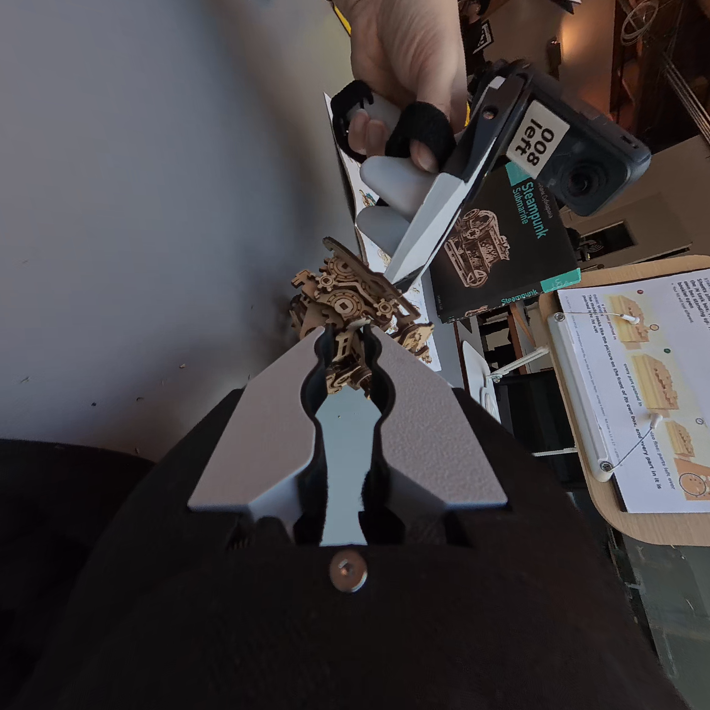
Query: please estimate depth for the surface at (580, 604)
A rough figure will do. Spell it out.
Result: Five centimetres
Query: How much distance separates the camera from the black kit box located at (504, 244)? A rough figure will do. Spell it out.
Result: Forty-one centimetres
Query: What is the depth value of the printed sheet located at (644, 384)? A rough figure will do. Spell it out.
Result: Thirty-eight centimetres
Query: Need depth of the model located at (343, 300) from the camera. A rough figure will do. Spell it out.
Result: Fifteen centimetres
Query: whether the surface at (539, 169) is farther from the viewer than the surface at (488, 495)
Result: Yep
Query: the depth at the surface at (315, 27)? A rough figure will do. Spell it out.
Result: Thirty-four centimetres
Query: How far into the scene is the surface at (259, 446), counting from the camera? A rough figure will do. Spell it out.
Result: Eight centimetres
